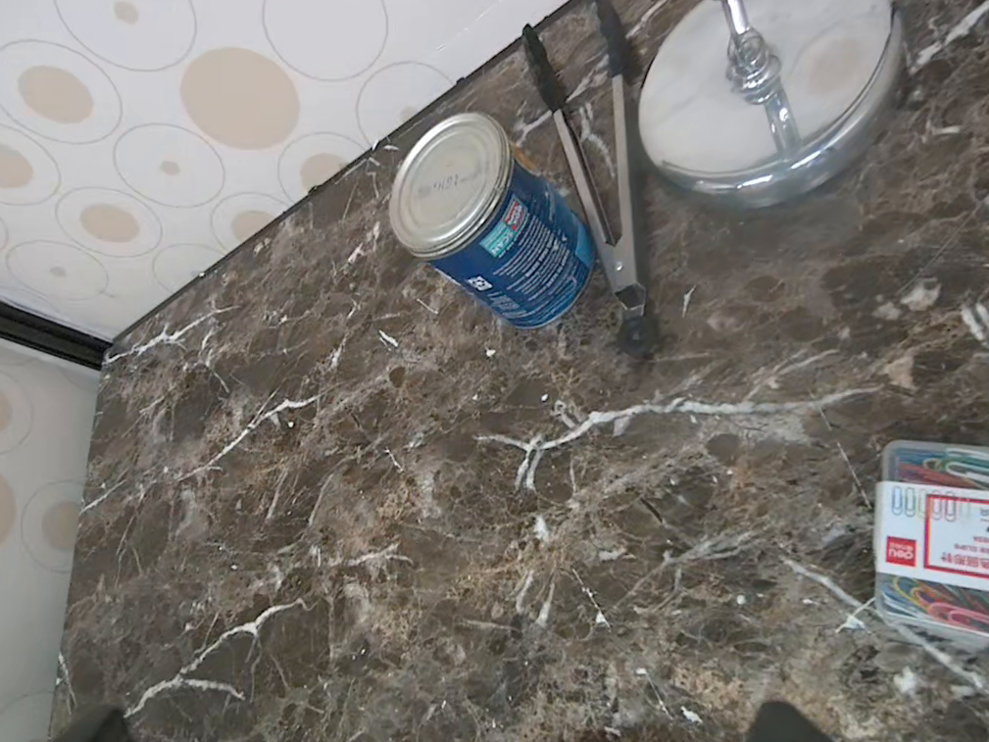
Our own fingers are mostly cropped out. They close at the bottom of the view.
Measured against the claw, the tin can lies right.
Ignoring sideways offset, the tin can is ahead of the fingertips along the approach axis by 0.283 m.
